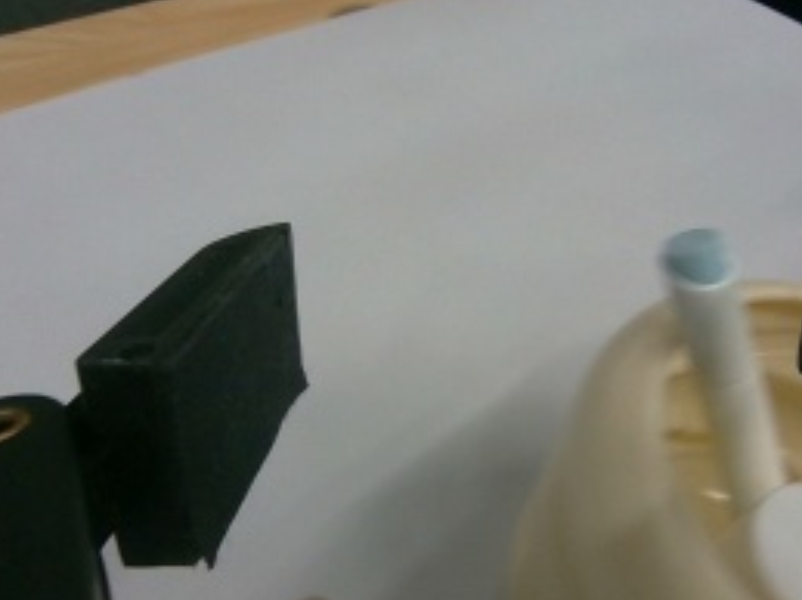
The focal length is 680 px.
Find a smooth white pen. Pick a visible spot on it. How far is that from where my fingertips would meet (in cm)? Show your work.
Where the fingertips would meet: pixel (546, 287), depth ≈ 11.4 cm
Smooth white pen: pixel (701, 273), depth ≈ 12.0 cm
Ahead = object depth - fingertip depth = 12.0 - 11.4 = 0.6 cm
Right of the fingertips ≈ 2.8 cm
Down from the fingertips ≈ -0.2 cm
Straight-line distance = sqrt(ahead^2 + right^2 + down^2) = sqrt(0.6^2 + 2.8^2 + (-0.2)^2) = 2.9 cm
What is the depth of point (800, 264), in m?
0.305
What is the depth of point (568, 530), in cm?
12.7
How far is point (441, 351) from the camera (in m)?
0.242
